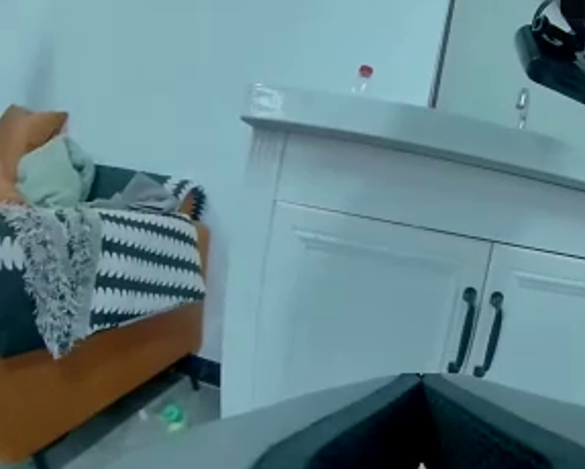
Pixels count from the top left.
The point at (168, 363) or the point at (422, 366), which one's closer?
The point at (422, 366).
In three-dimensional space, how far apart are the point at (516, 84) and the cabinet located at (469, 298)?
Around 0.949m.
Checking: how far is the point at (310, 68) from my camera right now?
Around 0.886m.
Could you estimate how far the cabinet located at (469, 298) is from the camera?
Around 0.340m.
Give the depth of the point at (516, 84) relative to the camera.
Around 0.812m.
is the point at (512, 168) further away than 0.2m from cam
Yes.
